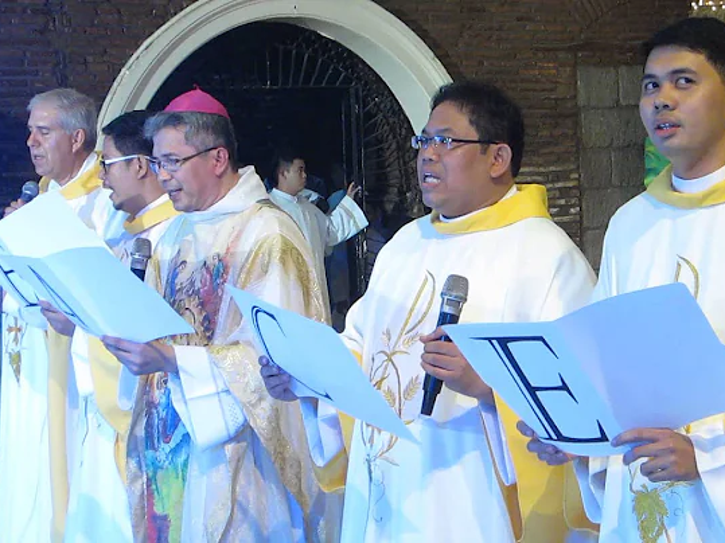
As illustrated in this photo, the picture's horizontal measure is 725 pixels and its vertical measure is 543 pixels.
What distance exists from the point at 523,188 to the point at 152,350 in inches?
38.9

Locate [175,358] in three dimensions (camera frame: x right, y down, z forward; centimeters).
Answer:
(-48, 22, 289)

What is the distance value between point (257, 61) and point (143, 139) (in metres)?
4.75

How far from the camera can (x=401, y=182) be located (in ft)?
28.7

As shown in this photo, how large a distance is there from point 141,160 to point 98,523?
1156 mm

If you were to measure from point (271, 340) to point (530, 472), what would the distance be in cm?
60

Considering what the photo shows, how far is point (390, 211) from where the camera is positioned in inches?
351

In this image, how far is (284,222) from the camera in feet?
10.2

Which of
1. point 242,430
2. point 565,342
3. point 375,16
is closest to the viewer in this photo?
point 565,342

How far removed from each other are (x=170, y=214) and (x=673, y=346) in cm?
220

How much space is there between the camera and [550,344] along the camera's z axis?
1.73m

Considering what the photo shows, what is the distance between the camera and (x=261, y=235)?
10.0 feet

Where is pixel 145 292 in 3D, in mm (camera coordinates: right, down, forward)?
(-479, 46, 2511)

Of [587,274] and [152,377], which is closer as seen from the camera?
[587,274]

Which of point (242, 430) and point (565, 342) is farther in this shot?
point (242, 430)

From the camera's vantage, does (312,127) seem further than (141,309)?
Yes

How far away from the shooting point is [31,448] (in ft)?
14.1

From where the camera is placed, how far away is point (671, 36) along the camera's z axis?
2143 mm

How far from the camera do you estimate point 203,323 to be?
310 centimetres

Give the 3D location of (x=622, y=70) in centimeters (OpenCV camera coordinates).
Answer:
(195, -151, 869)

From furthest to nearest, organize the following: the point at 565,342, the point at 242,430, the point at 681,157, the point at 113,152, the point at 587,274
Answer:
1. the point at 113,152
2. the point at 242,430
3. the point at 587,274
4. the point at 681,157
5. the point at 565,342

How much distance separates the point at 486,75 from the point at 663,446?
22.3ft

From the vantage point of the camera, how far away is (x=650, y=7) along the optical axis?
8.75 metres
